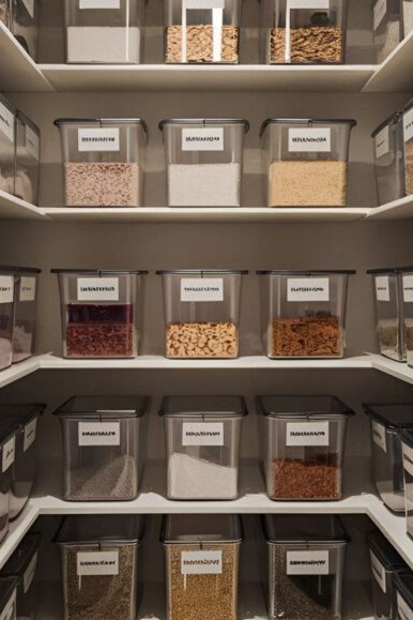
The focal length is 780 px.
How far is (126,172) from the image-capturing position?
6.85 feet

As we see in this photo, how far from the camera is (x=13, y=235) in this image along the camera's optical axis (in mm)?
2390

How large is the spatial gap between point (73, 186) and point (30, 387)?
2.24 feet

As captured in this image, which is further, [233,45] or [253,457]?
[253,457]

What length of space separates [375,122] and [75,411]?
1246 millimetres

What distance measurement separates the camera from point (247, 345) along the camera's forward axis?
2.38m

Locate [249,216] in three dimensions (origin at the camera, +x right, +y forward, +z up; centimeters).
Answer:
(12, 218, 26)

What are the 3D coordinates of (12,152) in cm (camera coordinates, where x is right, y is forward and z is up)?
(-48, 193, 39)

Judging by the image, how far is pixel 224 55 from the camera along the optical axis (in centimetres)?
209

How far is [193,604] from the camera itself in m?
2.12

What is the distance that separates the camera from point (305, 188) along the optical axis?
2092mm

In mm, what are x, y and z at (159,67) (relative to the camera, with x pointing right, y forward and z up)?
(-123, 2075, 639)

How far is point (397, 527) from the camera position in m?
1.93

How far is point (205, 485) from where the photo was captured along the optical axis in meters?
2.11

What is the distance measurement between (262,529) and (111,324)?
2.48 feet

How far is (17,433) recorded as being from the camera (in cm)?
196

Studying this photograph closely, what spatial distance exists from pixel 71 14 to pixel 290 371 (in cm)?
121

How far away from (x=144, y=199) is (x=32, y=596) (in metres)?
1.19

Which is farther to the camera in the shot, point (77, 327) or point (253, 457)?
point (253, 457)

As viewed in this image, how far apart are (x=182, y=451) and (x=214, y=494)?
5.7 inches
